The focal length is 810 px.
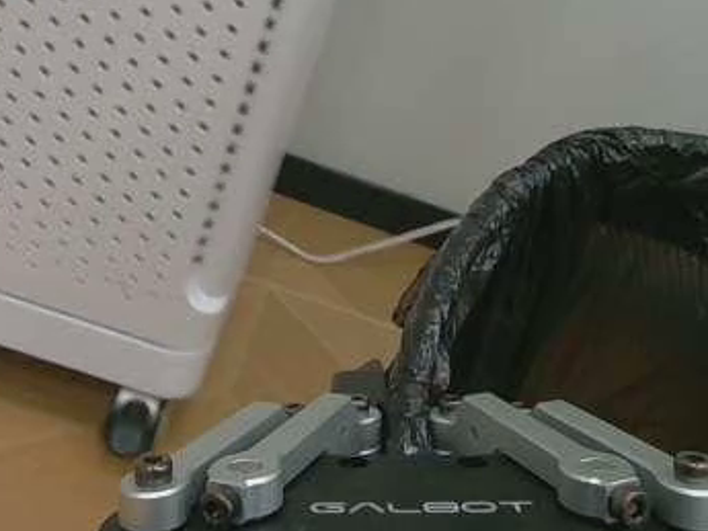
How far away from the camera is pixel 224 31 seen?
0.456 metres

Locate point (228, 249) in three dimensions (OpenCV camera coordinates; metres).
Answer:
(-0.083, -0.012, 0.537)

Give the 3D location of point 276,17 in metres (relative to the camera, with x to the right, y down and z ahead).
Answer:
(-0.045, -0.144, 0.456)

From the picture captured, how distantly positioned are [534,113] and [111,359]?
63.8cm

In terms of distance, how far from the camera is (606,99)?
98.1 cm

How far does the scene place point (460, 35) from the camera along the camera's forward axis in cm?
96.0

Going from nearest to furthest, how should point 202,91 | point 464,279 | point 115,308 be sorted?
point 464,279 < point 202,91 < point 115,308

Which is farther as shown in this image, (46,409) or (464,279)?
(46,409)

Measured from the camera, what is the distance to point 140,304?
54.1 cm

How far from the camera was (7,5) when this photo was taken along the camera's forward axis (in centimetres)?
45.7

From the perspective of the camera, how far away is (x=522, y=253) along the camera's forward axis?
9.08 inches

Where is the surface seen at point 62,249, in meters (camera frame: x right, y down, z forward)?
(-0.191, -0.011, 0.528)

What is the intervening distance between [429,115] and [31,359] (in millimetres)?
571

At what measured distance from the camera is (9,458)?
55.7 cm

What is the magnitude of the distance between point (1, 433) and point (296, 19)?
13.93 inches

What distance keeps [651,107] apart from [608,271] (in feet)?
2.620

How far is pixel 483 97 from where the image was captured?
99.2 centimetres

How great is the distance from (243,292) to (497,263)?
2.125 feet

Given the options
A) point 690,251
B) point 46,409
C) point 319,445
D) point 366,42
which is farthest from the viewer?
point 366,42

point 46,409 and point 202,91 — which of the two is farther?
point 46,409

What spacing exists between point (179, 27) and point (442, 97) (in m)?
0.584

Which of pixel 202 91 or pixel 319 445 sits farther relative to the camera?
pixel 202 91

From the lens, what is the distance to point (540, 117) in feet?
3.270
